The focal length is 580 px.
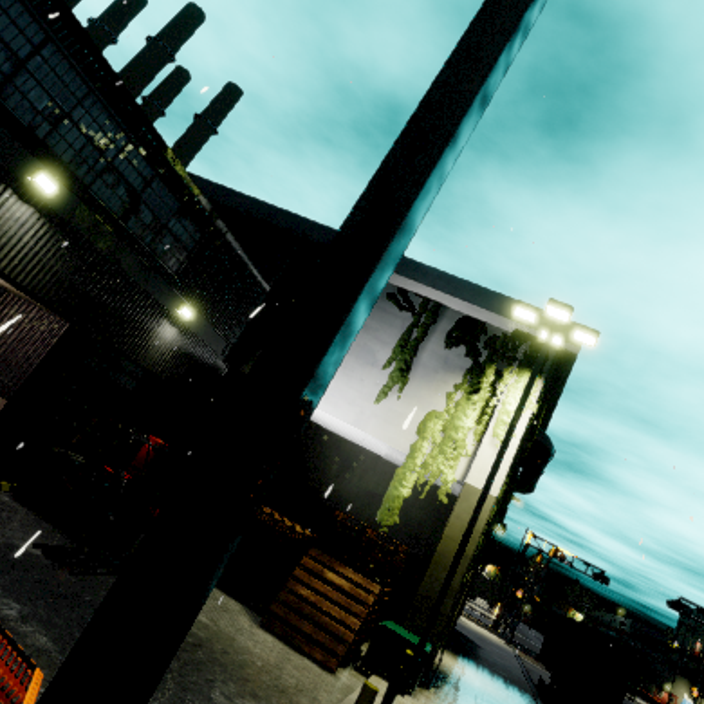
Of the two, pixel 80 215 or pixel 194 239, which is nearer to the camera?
pixel 80 215

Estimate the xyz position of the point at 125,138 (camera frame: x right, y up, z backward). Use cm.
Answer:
(-482, 468, -1247)

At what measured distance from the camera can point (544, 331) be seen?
55.0 feet

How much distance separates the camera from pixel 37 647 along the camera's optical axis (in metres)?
7.83

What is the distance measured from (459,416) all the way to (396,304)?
4.46m

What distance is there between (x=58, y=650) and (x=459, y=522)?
1097cm

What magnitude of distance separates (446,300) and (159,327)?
8865 mm

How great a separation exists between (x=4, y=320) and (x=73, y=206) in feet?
11.5

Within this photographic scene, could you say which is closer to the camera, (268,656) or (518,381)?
(268,656)

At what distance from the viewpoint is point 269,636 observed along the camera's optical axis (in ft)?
45.0

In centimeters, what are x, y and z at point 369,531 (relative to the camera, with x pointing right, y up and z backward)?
(55, -442, -1561)

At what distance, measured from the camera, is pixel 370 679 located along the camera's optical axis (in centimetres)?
1400

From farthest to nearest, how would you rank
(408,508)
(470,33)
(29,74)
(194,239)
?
(408,508) → (194,239) → (29,74) → (470,33)

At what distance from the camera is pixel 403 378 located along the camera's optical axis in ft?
62.2

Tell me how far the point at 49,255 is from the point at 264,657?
8.84 m

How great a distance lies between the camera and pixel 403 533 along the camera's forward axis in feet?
70.0

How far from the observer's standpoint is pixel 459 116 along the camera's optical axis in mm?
1928

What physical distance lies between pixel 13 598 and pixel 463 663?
19.6 m

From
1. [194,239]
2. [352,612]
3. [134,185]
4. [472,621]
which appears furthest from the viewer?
[472,621]

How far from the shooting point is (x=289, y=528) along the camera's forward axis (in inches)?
655

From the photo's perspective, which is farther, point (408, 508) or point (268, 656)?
point (408, 508)

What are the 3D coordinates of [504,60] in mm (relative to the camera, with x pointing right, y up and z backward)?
(603, 1149, -2079)

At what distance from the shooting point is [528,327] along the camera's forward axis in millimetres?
17729
